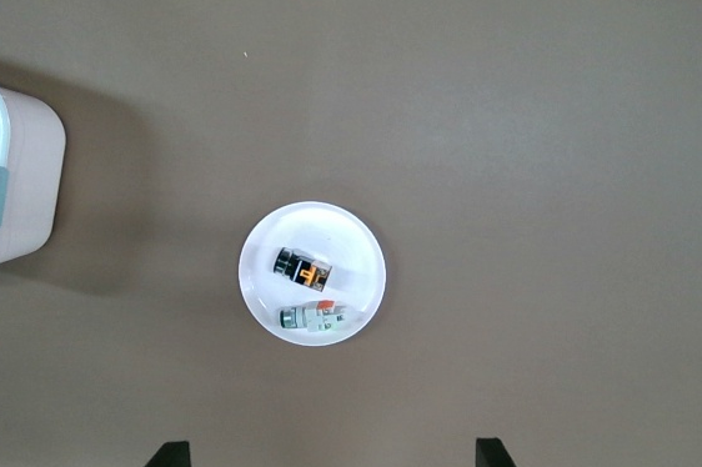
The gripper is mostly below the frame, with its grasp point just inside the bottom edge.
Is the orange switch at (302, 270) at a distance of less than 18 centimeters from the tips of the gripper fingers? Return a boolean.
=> false
